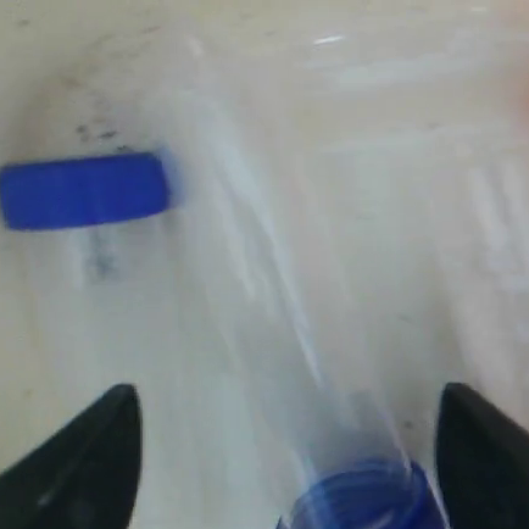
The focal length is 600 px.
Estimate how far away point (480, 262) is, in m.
0.122
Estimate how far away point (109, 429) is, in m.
0.097
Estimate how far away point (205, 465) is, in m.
0.137
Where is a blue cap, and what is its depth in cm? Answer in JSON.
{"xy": [118, 188], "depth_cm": 12.2}
